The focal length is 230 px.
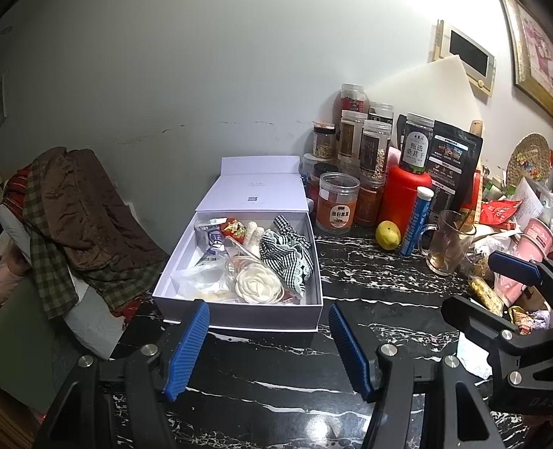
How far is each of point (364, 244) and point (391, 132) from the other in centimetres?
24.0

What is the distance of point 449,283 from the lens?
13.96 inches

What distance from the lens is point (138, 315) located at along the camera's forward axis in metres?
0.30

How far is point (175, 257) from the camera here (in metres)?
0.34

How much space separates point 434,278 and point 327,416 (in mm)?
330

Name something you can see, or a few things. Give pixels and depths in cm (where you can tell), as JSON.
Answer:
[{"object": "lemon", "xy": [388, 234], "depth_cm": 41.6}, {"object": "white fabric flower", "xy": [257, 286], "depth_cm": 31.7}, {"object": "blue tube", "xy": [415, 221], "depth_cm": 37.8}, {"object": "red bottle", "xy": [403, 195], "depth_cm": 41.4}, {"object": "black-and-white checked cloth", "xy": [287, 252], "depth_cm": 34.0}, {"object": "glass mug", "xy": [447, 242]}]

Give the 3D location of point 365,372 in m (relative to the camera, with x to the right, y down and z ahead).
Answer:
(0.032, 0.051, 0.064)

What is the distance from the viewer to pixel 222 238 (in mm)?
389

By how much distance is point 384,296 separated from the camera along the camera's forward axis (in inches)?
13.46

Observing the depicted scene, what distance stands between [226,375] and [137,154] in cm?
77.9

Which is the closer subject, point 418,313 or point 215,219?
point 418,313

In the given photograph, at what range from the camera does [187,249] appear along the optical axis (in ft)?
1.28

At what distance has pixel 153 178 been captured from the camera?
74.7 cm

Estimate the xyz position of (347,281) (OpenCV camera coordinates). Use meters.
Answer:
(0.122, 0.095, 0.373)

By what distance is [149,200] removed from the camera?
802 mm

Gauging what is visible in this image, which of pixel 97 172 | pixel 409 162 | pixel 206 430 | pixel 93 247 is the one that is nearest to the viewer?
pixel 206 430

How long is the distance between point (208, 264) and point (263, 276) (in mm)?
85

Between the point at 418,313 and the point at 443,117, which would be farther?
the point at 443,117
